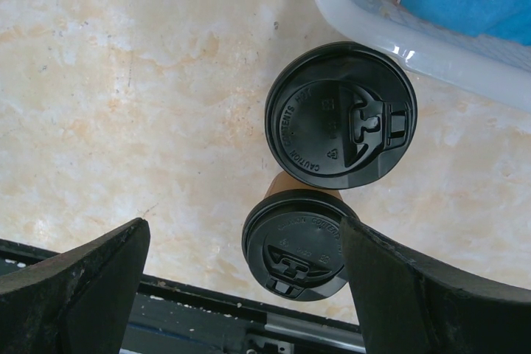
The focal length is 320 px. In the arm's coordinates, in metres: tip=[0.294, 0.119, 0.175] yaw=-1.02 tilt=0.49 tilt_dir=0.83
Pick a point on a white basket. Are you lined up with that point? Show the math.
White basket: at (513, 73)
Where the gripper would land: (271, 135)
Offset right in the image ≈ 0.127 m
Offset up in the image ≈ 0.067 m
Image right, in the arm's axes = (cos(yaw), sin(yaw)) = (cos(-1.02), sin(-1.02)) = (0.523, -0.852)
Image up, in the arm's axes = (-sin(yaw), cos(yaw)) = (0.852, 0.523)
Move = offset right * image right + offset up * image up = 0.127 * (0.523, -0.852) + 0.067 * (0.852, 0.523) = (0.124, -0.073) m
New position = tip + move = (0.294, 0.119) + (0.124, -0.073) = (0.418, 0.046) m
Distance to move = sqrt(0.124^2 + (-0.073)^2) = 0.144 m
Lined up (within 0.02 m)? 0.144 >= 0.02, so no
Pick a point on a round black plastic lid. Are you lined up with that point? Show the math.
Round black plastic lid: at (342, 102)
Where the gripper would land: (271, 135)
Offset right in the image ≈ 0.046 m
Offset up in the image ≈ 0.048 m
Image right, in the arm's axes = (cos(yaw), sin(yaw)) = (cos(-1.02), sin(-1.02)) = (0.523, -0.852)
Image up, in the arm's axes = (-sin(yaw), cos(yaw)) = (0.852, 0.523)
Move = offset right * image right + offset up * image up = 0.046 * (0.523, -0.852) + 0.048 * (0.852, 0.523) = (0.065, -0.014) m
New position = tip + move = (0.294, 0.119) + (0.065, -0.014) = (0.359, 0.105) m
Distance to move = sqrt(0.065^2 + (-0.014)^2) = 0.066 m
Lined up (within 0.02 m)? 0.066 >= 0.02, so no
